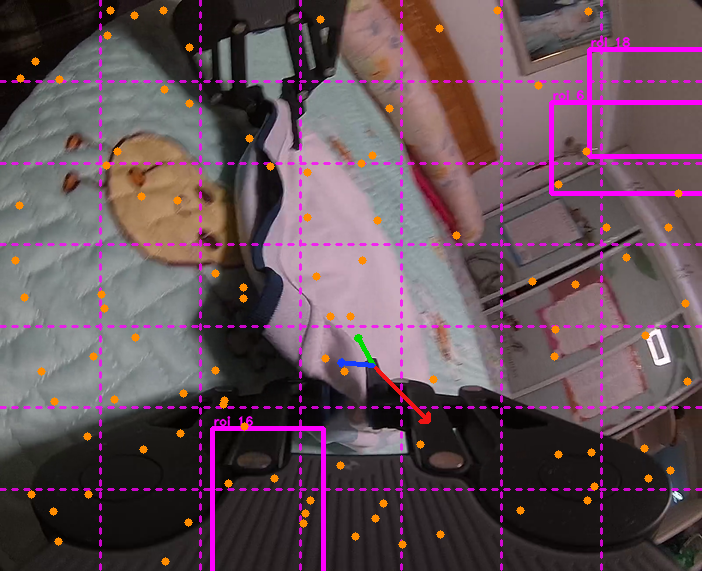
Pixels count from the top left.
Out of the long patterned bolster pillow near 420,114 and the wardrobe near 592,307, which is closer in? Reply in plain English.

The long patterned bolster pillow is closest.

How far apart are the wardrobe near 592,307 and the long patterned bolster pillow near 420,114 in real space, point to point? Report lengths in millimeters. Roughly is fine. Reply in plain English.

The distance is about 1964 millimetres.

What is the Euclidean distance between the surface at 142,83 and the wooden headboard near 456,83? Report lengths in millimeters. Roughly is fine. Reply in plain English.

Roughly 1704 millimetres.

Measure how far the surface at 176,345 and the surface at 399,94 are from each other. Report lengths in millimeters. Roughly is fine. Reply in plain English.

approx 1154 millimetres

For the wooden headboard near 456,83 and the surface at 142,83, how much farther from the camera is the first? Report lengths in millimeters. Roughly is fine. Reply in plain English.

Approximately 1255 millimetres.

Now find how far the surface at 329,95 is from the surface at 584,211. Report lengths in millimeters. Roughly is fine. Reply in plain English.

Around 2605 millimetres.

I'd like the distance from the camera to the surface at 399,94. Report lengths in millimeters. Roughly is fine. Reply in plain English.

Roughly 999 millimetres from the viewpoint.

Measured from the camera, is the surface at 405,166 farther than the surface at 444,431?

Yes

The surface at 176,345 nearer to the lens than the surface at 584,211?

Yes

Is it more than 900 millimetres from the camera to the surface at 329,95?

No

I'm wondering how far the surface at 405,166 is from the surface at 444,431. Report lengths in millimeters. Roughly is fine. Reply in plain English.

Around 1093 millimetres, point to point.

